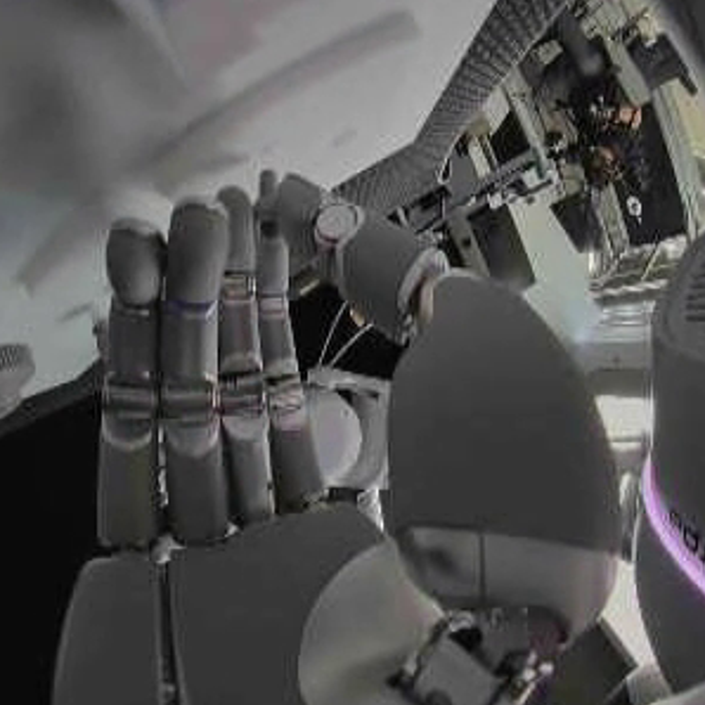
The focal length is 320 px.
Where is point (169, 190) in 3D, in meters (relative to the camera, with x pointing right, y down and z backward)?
(-0.074, -0.052, -0.108)

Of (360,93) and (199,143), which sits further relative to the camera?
(360,93)

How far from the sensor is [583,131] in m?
1.818

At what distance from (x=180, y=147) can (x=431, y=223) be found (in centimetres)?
116.7

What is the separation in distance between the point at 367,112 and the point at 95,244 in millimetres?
143

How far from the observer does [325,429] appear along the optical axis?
0.317 metres

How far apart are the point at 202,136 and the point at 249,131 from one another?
2.0cm

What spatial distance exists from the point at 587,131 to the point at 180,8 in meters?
2.807

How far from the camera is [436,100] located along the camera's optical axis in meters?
0.198

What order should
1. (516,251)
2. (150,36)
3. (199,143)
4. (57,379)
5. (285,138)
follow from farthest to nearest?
1. (516,251)
2. (57,379)
3. (285,138)
4. (199,143)
5. (150,36)

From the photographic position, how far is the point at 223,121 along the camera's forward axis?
0.093 m

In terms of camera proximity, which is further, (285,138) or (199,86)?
(285,138)

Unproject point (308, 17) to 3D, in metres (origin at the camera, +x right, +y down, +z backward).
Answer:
(-0.012, -0.077, -0.071)

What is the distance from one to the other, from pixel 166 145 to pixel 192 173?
2.3 cm

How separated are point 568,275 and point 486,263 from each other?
253.4 centimetres

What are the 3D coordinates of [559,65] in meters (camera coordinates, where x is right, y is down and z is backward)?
(1.395, -1.465, -1.488)

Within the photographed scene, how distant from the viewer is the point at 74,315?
0.142m

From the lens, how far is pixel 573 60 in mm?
1406

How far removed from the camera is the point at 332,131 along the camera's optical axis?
0.147 m

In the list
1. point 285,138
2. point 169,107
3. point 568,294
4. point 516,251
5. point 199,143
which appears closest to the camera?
point 169,107

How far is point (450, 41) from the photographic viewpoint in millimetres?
122

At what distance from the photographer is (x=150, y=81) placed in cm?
6.0

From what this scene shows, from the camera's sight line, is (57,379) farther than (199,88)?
Yes
